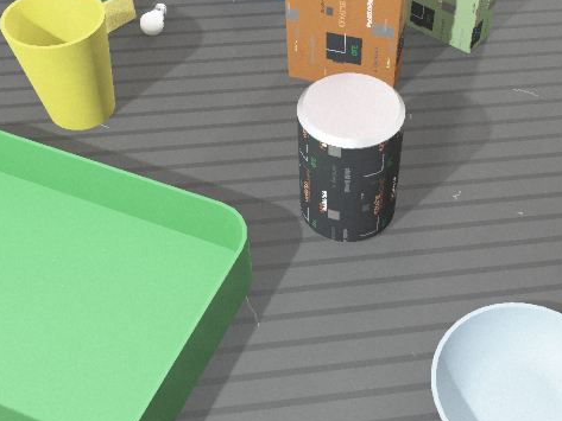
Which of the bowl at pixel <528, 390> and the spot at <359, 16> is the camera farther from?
The spot at <359, 16>.
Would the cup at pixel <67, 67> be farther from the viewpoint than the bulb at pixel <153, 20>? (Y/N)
N.
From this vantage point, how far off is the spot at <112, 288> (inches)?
~22.2 inches.
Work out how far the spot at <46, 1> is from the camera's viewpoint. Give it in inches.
~25.5 inches.
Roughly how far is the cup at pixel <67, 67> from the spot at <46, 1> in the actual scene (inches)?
~2.8 inches.
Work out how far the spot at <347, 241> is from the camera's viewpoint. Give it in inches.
~22.8 inches.
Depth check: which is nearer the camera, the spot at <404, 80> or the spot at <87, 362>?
The spot at <87, 362>.
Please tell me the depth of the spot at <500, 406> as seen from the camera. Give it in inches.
~19.2 inches.
